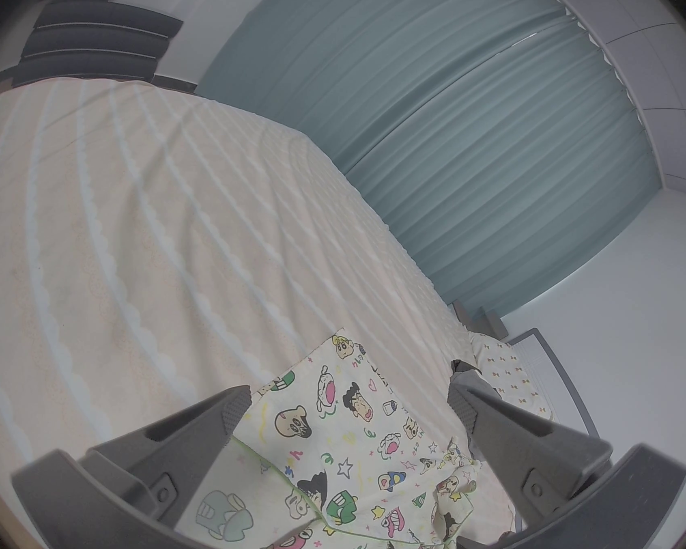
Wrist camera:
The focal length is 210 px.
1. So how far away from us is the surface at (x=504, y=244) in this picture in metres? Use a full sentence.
Looking through the camera, the surface at (x=504, y=244) is about 1.28 metres away.
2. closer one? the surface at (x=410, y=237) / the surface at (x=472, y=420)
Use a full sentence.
When the surface at (x=410, y=237) and the surface at (x=472, y=420) are compared by distance to the camera, the closer is the surface at (x=472, y=420).
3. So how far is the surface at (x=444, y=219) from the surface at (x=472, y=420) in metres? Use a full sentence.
The distance from the surface at (x=444, y=219) to the surface at (x=472, y=420) is 1.49 metres.
